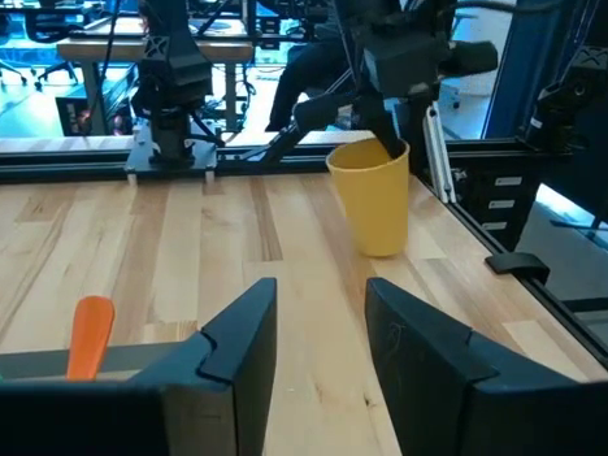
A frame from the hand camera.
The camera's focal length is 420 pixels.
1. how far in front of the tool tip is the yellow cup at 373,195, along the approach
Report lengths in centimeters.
about 29.3 cm
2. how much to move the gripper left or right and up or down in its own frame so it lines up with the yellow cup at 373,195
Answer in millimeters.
right by 72 mm; down by 55 mm
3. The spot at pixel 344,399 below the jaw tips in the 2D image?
yes
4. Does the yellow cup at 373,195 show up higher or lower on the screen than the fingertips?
higher
